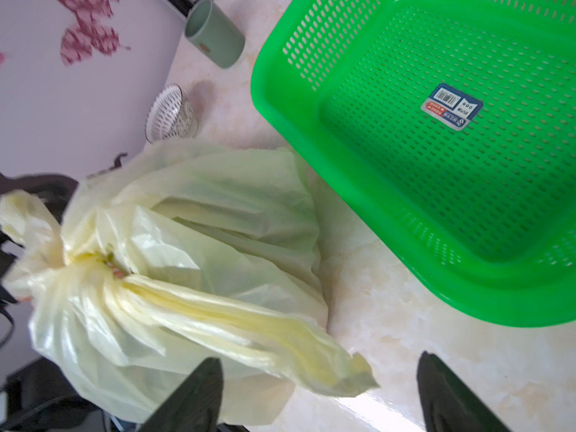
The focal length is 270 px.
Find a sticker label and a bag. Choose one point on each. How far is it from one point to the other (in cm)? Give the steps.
Sticker label: pixel (454, 107), depth ≈ 29.0 cm
Bag: pixel (173, 276), depth ≈ 17.1 cm
Gap in the image plane ≈ 27.6 cm
Depth gap = 29.0 − 17.1 = 11.9 cm
Straight-line distance = √(gap in the image plane² + depth gap²) = √(27.6² + 11.9²) = 30.1 cm
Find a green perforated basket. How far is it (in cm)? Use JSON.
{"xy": [532, 209], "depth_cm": 23.5}
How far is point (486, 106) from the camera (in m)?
0.274
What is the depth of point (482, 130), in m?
0.270
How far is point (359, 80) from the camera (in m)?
0.365
